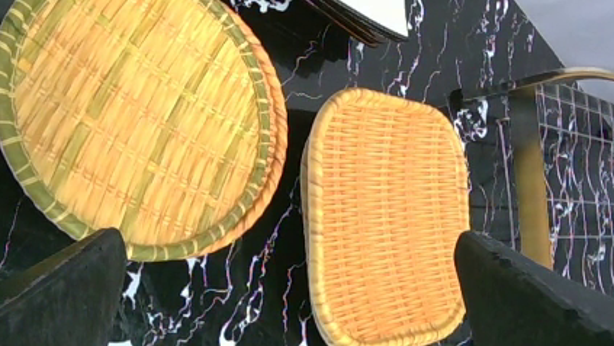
How far off is the round woven plate at (135,98) from whoever took this picture? (in centimetres)
33.5
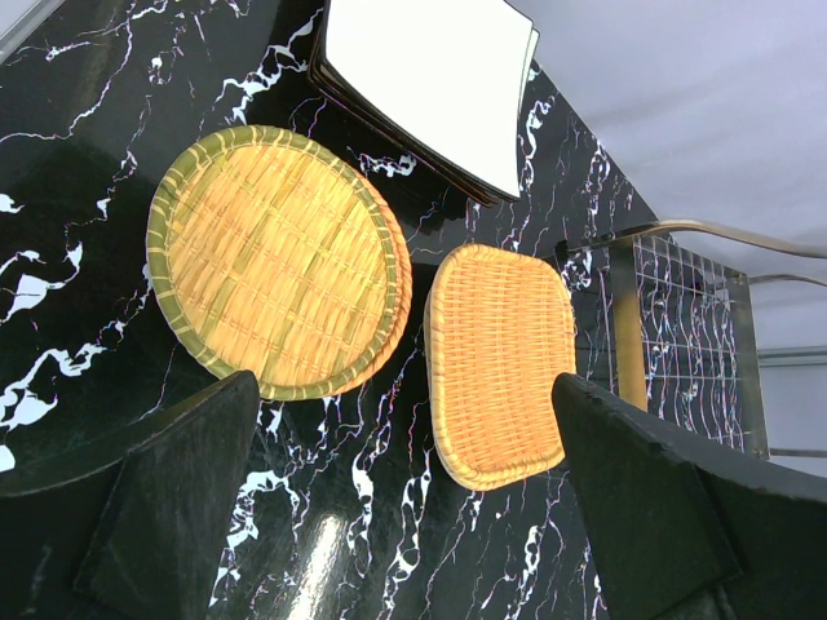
How far off is the round woven plate at (277,252) from whoever took this picture? (in centimetres)
33.5
